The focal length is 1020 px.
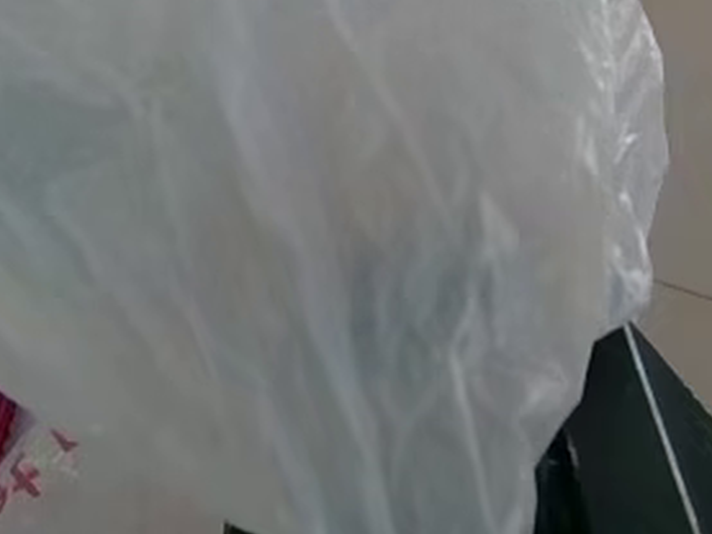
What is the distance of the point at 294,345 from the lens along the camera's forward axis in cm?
6.5

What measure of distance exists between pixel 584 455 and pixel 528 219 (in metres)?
0.016

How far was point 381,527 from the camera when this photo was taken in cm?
6.3

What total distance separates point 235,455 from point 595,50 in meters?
0.041

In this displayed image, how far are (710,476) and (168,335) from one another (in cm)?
3.6

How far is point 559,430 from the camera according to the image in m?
0.067

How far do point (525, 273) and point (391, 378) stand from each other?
12 millimetres

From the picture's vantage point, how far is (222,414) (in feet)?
0.214

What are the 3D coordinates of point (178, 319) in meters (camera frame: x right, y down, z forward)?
(-0.012, 0.003, 0.068)

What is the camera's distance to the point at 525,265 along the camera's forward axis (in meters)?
0.068

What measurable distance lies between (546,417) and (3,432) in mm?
110

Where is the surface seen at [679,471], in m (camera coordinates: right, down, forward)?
(0.020, 0.013, 0.065)

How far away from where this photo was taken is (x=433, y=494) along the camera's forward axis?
0.064 meters

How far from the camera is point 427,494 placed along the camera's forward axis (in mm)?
64

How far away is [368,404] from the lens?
0.211 feet

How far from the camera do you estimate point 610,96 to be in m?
0.077

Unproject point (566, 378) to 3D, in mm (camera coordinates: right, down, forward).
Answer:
(14, 7, 68)
